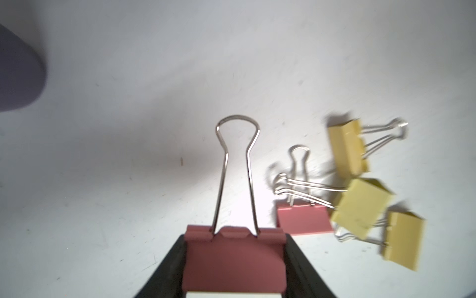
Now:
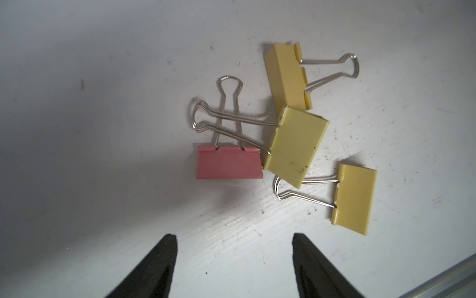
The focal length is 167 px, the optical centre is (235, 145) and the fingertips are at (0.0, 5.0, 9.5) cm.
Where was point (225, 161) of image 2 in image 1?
[299, 216]
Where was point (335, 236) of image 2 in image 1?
[385, 268]
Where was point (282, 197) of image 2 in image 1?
[342, 240]
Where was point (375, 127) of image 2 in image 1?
[419, 177]
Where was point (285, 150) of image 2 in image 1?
[351, 209]
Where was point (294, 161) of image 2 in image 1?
[359, 219]
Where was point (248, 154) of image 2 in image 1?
[317, 210]
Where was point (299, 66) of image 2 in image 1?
[357, 137]
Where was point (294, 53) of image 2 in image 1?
[355, 127]
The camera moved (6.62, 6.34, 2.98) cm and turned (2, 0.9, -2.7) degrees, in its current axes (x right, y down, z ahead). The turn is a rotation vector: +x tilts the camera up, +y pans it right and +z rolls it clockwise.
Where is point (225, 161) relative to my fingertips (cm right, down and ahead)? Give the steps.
Same point in image 1: (299, 216)
Lens distortion: small
Corrected for the turn = (299, 216) rotated by (-2, -0.9, 2.7) degrees = (293, 225)
Disparity in x = 293 - 225 = 68 px
Pixels from centre = 293 - 235 = 58 px
Depth = (focal length * move right - pixels from centre * move ahead) / disparity = (167 * 6.62 - 58 * 2.98) / 68 = (1105.54 - 172.84) / 68 = 932.7 / 68 = 13.7 cm
Right of the camera = (x - centre x) * depth / focal length = (225 - 235) * 13.7 / 167 = -0.8 cm
Down from the camera = (y - centre y) * depth / focal length = (161 - 145) * 13.7 / 167 = 1.3 cm
From the fingertips = (right, down, depth) - fingertips = (-0.8, 1.3, 13.7) - (0.0, 5.0, 9.5) = (-0.8, -3.7, 4.2) cm
If I closed now, would that point be between the fingertips? no
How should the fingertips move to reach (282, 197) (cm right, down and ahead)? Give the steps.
Same point in image 1: (342, 240)
Lens distortion: small, but non-square pixels can throw off triangulation
Depth: about 14.7 cm
Right of the camera: about 4.1 cm
Down from the camera: about 4.3 cm
From the fingertips = (right, down, depth) - fingertips = (4.1, 4.3, 14.7) - (0.0, 5.0, 9.5) = (4.1, -0.7, 5.2) cm
If I closed now, would that point be between the fingertips? no
